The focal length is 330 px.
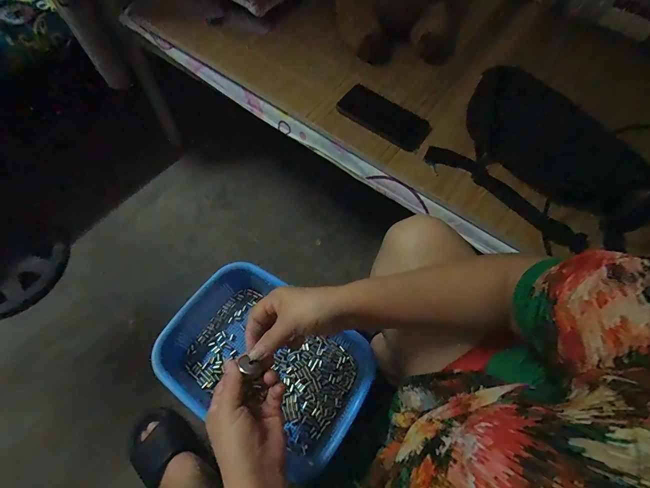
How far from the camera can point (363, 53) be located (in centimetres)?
69.7

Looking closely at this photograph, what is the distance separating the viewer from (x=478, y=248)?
0.533 metres

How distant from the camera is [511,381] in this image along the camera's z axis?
0.409 metres

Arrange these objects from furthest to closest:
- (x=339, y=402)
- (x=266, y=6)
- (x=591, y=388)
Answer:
(x=266, y=6), (x=339, y=402), (x=591, y=388)

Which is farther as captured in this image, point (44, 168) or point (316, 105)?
point (44, 168)

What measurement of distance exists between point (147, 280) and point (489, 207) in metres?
0.824

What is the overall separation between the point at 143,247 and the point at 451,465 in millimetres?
874

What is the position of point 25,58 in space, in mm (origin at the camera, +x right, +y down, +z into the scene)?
(-682, -423, 755)

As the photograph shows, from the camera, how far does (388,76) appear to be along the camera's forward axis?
2.278 ft

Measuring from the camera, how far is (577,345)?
271 mm

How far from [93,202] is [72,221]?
7.0cm

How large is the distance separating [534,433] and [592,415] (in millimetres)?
43

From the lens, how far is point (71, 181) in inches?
34.42

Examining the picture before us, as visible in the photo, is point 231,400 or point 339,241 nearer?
point 231,400

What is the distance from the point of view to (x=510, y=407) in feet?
0.973

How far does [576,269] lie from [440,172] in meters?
0.303

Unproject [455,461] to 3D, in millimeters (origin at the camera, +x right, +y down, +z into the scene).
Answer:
(125, 209, 318)

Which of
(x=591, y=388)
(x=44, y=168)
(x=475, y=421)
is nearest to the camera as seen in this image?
(x=591, y=388)

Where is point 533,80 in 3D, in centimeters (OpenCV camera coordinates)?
(33.9, -26.5, 53.8)

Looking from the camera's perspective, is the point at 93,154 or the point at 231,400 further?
the point at 93,154

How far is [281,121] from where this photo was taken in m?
0.637

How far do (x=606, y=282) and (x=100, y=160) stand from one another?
42.30 inches

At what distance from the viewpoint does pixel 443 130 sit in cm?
64.5
